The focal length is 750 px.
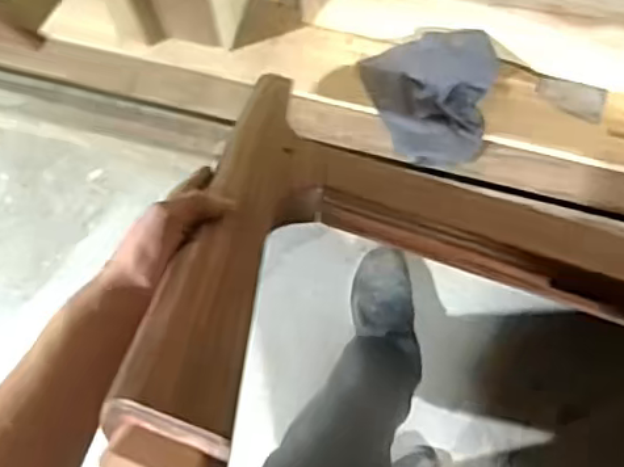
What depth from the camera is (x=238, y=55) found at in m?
0.935

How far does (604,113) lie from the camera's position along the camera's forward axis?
911mm

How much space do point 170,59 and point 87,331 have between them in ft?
1.799

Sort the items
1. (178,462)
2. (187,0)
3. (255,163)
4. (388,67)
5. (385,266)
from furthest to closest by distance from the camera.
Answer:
1. (385,266)
2. (388,67)
3. (187,0)
4. (255,163)
5. (178,462)

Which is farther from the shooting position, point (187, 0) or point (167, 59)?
point (167, 59)

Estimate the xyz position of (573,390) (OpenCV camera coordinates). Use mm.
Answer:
(450, 270, 1296)

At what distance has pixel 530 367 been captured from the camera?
1.311 metres

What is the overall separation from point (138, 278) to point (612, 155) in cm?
63.9

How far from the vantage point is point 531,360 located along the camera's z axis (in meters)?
1.308

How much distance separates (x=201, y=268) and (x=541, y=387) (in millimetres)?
979

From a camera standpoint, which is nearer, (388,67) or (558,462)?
(388,67)

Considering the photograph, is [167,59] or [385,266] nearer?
[167,59]

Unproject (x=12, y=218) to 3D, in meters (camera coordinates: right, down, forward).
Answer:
(-0.558, -0.028, 1.392)

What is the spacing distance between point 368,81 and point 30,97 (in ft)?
1.420

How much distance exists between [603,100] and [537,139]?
3.62 inches

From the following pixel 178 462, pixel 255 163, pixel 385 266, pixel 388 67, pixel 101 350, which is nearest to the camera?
pixel 178 462

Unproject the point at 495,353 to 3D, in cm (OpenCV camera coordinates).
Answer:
(32.2, 21.0, 131.7)

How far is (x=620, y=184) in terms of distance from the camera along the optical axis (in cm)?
91.2

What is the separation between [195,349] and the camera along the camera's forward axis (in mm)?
412

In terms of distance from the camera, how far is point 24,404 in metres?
0.440

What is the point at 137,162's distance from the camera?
135.7 cm

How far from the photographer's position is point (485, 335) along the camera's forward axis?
4.312ft

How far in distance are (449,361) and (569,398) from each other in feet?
0.692
